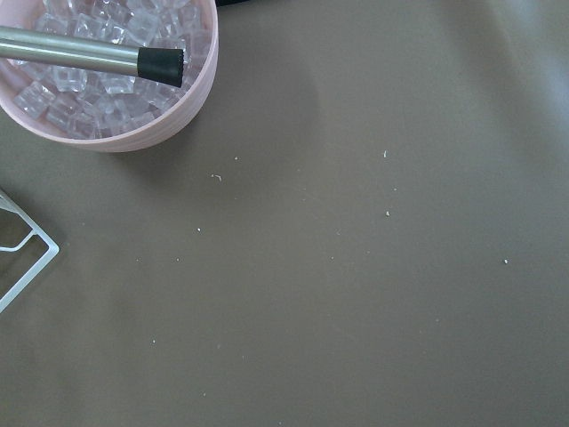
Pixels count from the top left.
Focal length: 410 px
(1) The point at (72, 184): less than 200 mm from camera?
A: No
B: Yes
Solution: A
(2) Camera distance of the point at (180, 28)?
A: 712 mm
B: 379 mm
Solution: B
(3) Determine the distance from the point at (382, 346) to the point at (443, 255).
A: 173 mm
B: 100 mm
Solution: B
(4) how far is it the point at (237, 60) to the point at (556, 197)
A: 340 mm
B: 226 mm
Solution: A
